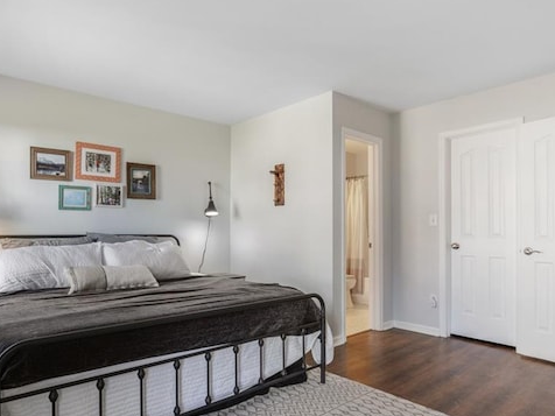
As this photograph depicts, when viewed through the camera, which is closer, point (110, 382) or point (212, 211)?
point (110, 382)

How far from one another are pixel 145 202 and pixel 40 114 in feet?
4.27

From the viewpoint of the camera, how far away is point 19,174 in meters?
3.23

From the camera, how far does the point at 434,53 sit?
3.08 metres

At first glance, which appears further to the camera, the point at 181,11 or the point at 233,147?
the point at 233,147

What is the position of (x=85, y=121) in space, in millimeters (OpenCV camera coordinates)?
(-1923, -862, 3670)

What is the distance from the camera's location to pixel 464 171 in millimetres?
4152

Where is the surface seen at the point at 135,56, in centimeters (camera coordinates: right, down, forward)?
(-112, -119, 293)

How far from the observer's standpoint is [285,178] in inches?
165

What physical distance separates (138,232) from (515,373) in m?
3.62

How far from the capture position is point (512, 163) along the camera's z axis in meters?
3.83

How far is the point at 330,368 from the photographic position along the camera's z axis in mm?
3049

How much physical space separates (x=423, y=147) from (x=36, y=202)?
402 centimetres

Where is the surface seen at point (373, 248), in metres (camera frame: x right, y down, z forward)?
(1.07, 0.47, 4.39)

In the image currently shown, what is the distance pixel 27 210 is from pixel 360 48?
10.3 feet

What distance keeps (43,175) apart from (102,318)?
2.23 m

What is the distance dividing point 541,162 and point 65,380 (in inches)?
154

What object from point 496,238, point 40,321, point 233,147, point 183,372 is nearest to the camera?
point 40,321

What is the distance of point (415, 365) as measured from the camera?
10.5ft

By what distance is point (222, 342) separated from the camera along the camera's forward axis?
2121 millimetres

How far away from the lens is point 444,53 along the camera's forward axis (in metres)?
3.08

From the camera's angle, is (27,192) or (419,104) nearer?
(27,192)

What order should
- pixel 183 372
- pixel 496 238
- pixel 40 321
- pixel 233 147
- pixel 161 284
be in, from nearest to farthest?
1. pixel 40 321
2. pixel 183 372
3. pixel 161 284
4. pixel 496 238
5. pixel 233 147
